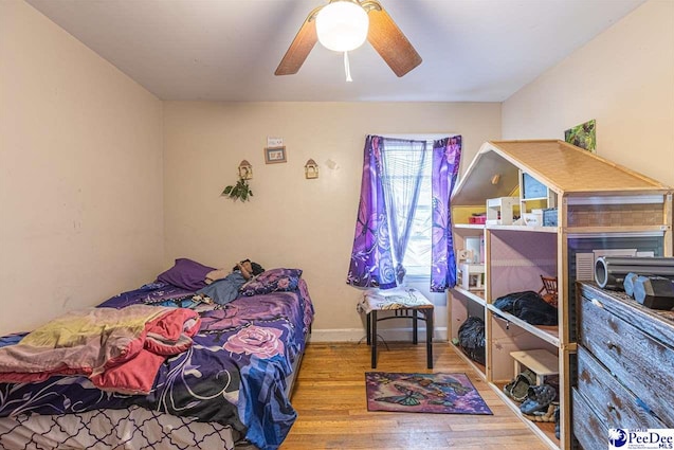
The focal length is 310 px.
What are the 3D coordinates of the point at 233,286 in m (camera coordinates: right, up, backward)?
(-0.87, -0.51, -2.56)

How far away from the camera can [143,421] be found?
1.26 meters

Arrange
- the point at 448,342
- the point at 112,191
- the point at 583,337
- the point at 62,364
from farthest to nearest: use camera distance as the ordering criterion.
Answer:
1. the point at 448,342
2. the point at 112,191
3. the point at 583,337
4. the point at 62,364

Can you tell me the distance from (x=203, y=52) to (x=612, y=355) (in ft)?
9.46

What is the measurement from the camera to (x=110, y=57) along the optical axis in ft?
7.42

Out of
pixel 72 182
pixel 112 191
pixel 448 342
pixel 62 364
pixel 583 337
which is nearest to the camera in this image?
pixel 62 364

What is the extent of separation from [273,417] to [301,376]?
1.16 metres

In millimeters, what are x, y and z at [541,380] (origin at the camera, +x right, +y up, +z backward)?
(1334, -1017, -2002)

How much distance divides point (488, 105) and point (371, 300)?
91.9 inches

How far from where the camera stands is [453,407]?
2043mm

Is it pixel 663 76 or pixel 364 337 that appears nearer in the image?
pixel 663 76

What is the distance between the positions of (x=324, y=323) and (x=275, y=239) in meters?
1.00

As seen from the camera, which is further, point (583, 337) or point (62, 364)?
point (583, 337)

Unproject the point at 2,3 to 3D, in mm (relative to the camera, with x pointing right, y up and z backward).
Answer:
(-1755, 1160, -1599)

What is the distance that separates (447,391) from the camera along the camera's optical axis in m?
2.23

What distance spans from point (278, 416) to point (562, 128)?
9.01 ft

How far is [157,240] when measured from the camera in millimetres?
3013

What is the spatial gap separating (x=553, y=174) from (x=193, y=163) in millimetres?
3036

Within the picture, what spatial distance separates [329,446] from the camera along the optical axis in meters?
1.70

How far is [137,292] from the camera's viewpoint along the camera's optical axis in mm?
2449

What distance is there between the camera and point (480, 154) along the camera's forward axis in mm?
2391

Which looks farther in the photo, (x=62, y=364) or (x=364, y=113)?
(x=364, y=113)

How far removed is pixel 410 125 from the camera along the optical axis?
3156mm
